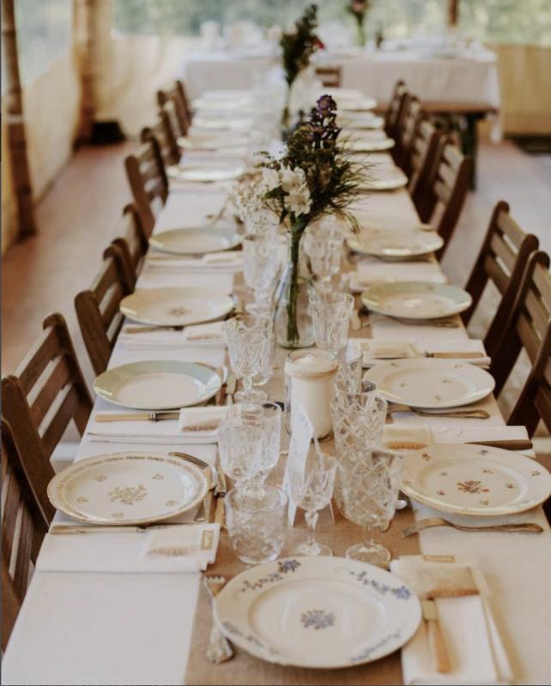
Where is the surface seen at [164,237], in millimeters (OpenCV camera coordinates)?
(-364, -348, 3334)

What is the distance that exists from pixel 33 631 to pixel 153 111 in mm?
7814

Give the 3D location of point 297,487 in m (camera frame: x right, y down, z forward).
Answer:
(0.04, 0.23, 1.63)

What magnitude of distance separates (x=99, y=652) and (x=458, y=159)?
2.94 m

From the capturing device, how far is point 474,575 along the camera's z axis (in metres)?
1.53

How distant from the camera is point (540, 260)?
265 centimetres

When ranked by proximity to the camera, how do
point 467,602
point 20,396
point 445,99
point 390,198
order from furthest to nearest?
point 445,99, point 390,198, point 20,396, point 467,602

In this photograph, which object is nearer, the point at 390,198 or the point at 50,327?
the point at 50,327

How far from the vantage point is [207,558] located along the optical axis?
1588 millimetres

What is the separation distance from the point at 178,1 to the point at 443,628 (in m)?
8.04

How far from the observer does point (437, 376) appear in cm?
229

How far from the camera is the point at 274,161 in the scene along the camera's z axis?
88.4 inches

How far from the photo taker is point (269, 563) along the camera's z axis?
1547 millimetres

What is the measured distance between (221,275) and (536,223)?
12.4 feet

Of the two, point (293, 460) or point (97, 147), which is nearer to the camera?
point (293, 460)

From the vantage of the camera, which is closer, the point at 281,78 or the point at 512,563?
the point at 512,563

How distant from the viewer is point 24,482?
6.39ft

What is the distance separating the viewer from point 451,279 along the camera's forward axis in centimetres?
519

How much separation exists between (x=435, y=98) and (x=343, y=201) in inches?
199

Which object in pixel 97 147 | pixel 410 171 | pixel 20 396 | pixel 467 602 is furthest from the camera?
pixel 97 147

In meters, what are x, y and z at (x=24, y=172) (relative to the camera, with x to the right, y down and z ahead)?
(-1.44, -0.98, 5.84)

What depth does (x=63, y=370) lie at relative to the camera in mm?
2309

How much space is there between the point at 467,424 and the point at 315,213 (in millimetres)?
604
